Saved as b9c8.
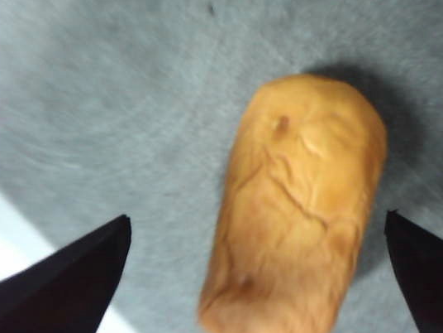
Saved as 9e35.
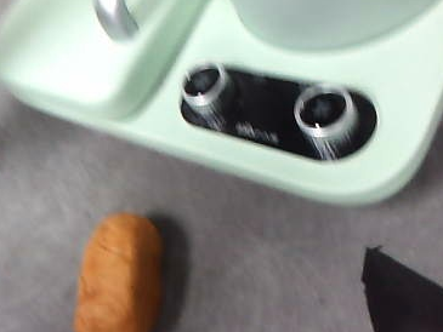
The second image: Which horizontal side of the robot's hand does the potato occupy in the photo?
left
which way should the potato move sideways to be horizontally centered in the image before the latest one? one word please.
left
